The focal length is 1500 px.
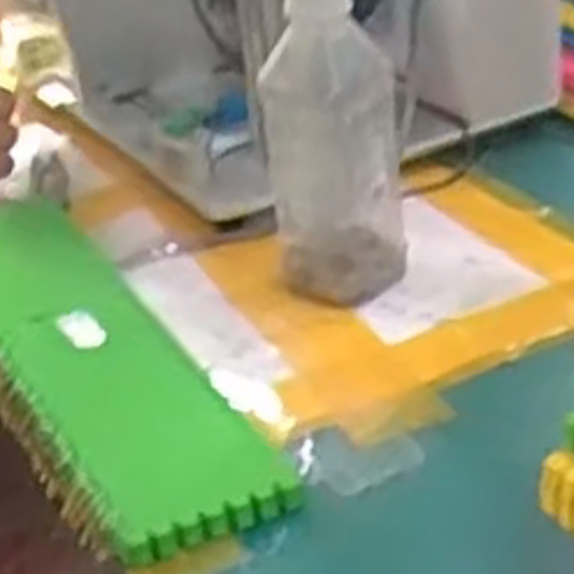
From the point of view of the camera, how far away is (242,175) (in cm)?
88.5

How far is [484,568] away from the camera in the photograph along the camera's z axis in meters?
0.573

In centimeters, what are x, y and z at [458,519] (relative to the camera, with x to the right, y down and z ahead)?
(7.0, 9.4, 60.1)

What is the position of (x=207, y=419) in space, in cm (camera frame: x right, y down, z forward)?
(-3.6, 6.0, 67.6)

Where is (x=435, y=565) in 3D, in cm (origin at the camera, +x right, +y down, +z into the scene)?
(5.8, 10.8, 57.8)

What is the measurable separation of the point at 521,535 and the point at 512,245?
10.08 inches

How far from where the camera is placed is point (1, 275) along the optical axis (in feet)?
2.678

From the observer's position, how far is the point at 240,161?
2.922ft

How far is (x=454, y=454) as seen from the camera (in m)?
0.640

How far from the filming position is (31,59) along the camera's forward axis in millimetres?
1044

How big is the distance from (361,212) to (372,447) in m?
0.151

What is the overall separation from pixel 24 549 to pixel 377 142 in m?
0.406

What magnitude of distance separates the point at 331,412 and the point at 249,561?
10.8 centimetres

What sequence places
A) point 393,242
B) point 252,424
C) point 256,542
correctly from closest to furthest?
point 256,542 < point 252,424 < point 393,242

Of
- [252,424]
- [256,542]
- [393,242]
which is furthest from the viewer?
[393,242]

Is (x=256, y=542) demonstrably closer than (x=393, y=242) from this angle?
Yes

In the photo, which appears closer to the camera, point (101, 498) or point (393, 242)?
point (101, 498)

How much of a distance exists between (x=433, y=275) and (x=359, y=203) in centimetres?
6.1

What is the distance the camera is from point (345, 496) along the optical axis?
0.622 m

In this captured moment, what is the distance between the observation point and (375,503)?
0.618 meters

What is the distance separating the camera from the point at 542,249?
80.6 centimetres

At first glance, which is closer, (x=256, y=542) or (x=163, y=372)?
(x=256, y=542)

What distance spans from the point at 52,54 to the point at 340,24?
0.356 meters
